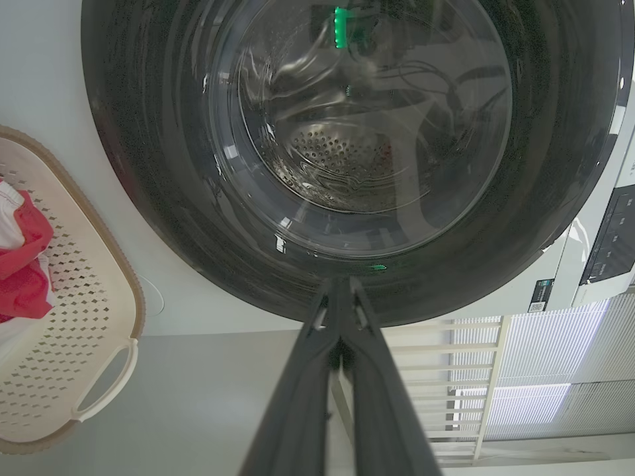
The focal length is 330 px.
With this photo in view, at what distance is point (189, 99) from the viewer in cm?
34.7

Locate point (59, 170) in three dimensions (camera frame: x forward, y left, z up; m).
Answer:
(0.402, 0.303, 0.080)

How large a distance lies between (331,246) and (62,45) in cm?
37.1

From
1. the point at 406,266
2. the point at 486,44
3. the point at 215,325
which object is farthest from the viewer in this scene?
the point at 215,325

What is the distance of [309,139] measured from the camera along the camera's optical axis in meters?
0.412

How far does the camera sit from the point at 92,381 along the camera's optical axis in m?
0.407

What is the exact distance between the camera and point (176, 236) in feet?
1.379

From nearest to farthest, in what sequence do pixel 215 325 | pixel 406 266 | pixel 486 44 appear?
pixel 486 44 < pixel 406 266 < pixel 215 325

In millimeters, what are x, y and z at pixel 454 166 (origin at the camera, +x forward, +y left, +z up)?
(369, -161, 84)

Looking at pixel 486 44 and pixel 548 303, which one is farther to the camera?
pixel 548 303

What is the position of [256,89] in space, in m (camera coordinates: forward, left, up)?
(0.382, 0.071, 0.174)

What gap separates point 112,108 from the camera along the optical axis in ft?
1.147

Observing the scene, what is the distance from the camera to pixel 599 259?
40.8cm

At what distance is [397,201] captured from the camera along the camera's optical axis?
0.414m

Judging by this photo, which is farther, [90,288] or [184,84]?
[90,288]

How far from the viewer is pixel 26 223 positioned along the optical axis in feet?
1.050

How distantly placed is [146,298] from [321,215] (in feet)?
1.078

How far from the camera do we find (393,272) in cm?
41.3

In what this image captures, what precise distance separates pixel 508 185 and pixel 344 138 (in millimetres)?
199

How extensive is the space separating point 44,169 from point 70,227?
0.265 ft

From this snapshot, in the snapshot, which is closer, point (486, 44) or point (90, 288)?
point (486, 44)

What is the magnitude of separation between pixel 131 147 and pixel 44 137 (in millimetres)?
138

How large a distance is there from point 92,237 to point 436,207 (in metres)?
0.449
